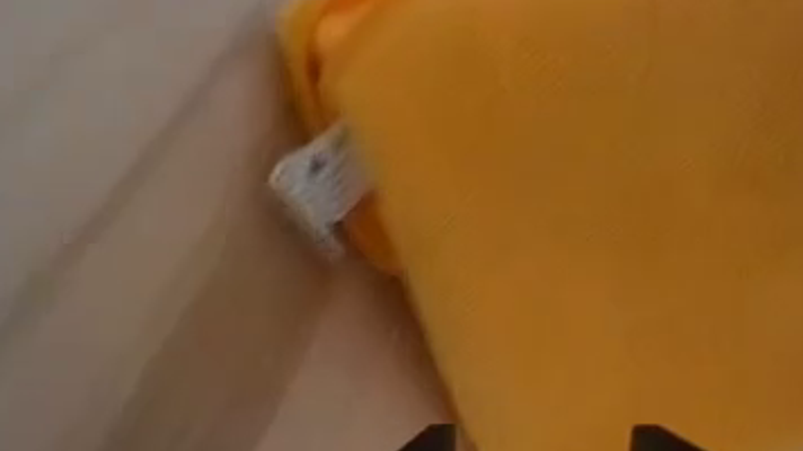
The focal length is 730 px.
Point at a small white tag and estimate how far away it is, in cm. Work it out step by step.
Pixel: (321, 186)
Endpoints: (294, 218), (362, 173)
Size in pixels = sqrt((362 - 294)^2 + (218 - 173)^2) = 82 px
Physical size ≈ 1.9 cm
Depth = focal length * physical size / size in pixels = 730 * 1.9 / 82 = 16.9 cm
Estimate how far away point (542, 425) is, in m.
0.183
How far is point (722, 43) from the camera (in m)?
0.140
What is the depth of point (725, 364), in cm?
17.0
